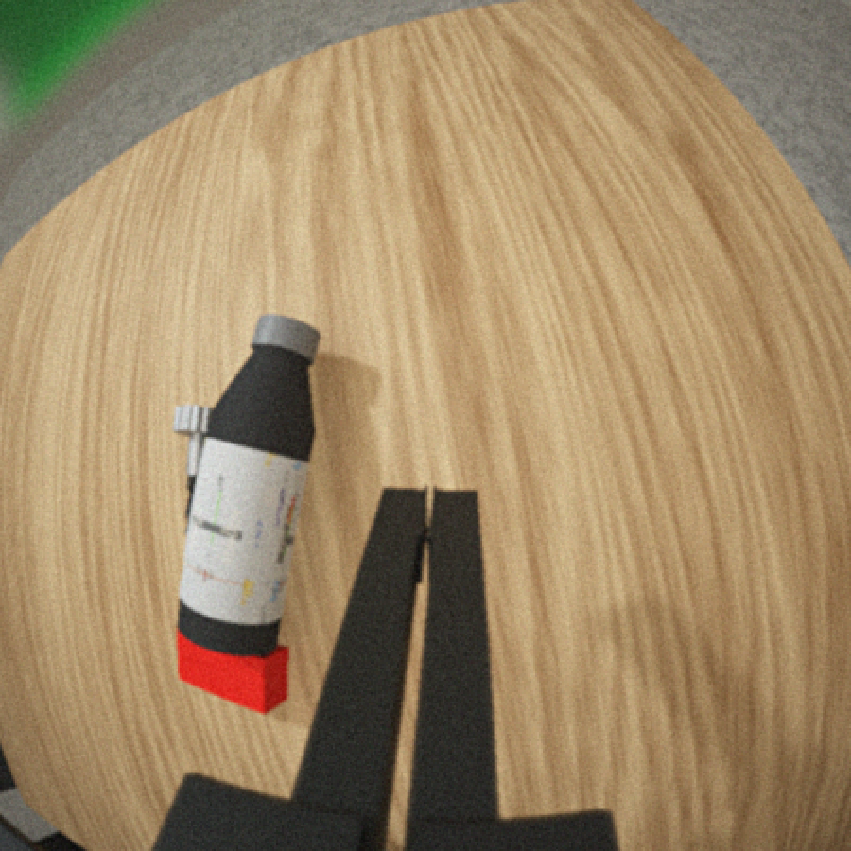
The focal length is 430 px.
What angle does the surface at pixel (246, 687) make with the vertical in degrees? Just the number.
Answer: 90
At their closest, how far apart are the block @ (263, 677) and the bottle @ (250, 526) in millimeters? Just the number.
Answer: 5
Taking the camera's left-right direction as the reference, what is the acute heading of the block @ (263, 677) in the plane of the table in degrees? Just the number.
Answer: 4
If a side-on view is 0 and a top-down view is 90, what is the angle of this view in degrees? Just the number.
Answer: 73
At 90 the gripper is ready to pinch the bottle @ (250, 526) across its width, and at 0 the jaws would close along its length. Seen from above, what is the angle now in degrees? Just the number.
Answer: 81
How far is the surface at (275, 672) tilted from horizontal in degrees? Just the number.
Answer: 90
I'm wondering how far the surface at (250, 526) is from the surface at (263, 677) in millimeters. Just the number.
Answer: 70
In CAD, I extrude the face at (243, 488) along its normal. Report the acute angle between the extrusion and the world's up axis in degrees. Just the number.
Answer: 29
